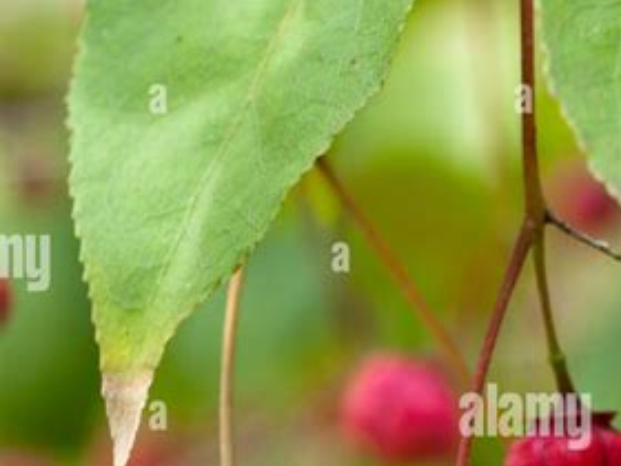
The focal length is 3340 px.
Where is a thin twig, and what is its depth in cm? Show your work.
Location: (395, 269)
Endpoints: (320, 156), (469, 382)
Size in the image = √((469 - 320)² + (382 - 156)²) = 271 px
True size ≈ 2.4 cm
Depth = focal length × true size / size in the image = 3340 × 2.4 / 271 = 29.6 cm
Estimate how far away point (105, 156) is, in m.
0.252
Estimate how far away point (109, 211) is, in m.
0.250
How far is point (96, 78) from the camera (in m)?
0.255
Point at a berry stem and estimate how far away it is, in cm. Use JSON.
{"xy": [528, 78], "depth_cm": 25.3}
